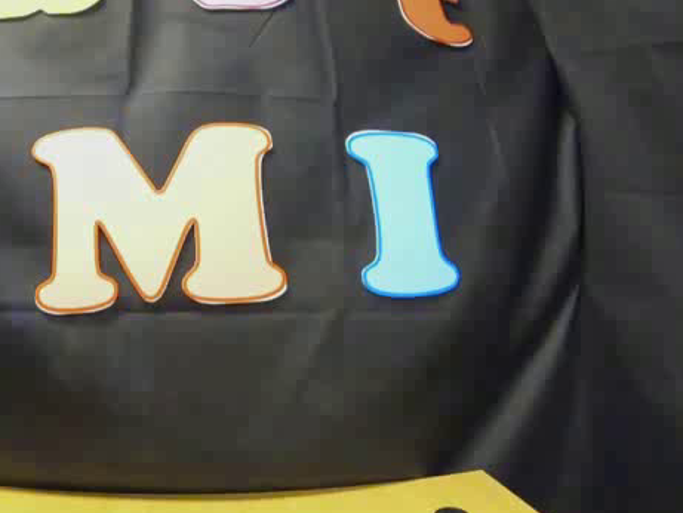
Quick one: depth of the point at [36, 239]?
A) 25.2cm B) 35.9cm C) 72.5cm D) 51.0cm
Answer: D
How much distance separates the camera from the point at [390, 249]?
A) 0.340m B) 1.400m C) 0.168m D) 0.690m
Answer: D
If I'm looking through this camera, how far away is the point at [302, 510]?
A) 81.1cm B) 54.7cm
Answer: B
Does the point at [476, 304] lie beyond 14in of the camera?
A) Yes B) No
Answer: A
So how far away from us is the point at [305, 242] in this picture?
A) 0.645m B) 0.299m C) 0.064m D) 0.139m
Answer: A
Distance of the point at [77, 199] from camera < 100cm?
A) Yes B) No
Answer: A
